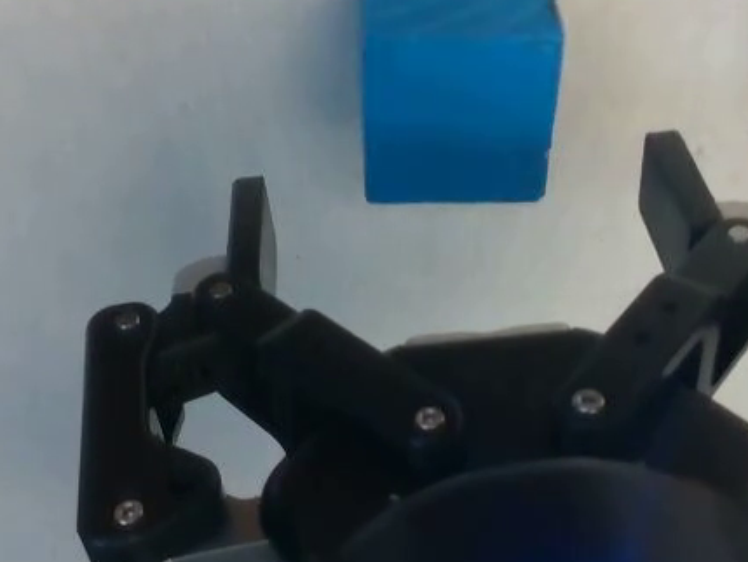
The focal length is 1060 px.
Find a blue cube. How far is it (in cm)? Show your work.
Position in the image: (461, 21)
Edge pixels: (363, 75), (558, 75)
Size in pixels = 558 - 363 = 195 px
Actual size ~ 4.8 cm
Distance = focal length * actual size / size in pixels = 1060 * 4.8 / 195 = 26.1 cm
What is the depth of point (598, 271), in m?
0.37
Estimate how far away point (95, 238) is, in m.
0.37
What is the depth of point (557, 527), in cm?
11.3
